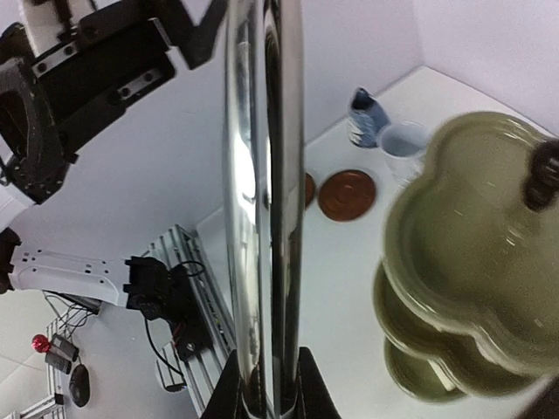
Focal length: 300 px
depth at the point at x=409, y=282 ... 16.7 centimeters
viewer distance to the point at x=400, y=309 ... 26.7 centimeters
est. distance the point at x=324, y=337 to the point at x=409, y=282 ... 28.8 centimeters
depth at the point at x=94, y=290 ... 39.7 centimeters
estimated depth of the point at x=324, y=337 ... 41.6 centimeters
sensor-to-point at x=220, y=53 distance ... 47.7 centimeters
